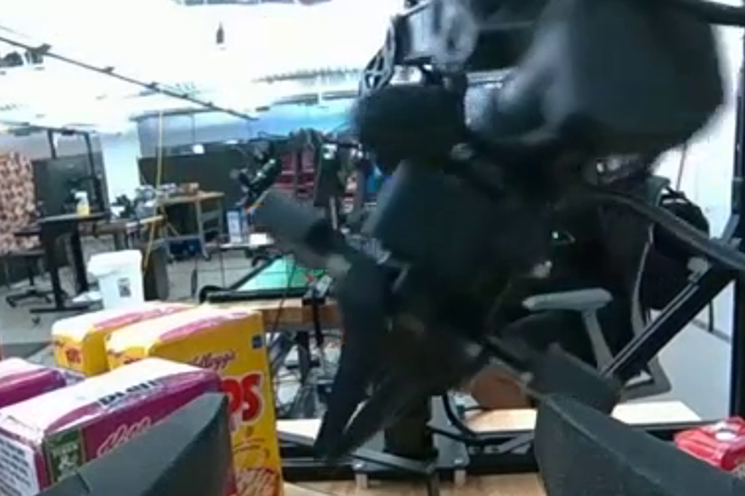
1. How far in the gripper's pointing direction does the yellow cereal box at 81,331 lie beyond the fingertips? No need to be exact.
About 21 cm along the axis.
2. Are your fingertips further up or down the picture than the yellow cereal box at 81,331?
In the picture, the fingertips appear further down.
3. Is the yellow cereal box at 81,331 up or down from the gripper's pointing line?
Move down.
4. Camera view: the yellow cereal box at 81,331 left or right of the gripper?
Left for the yellow cereal box at 81,331.
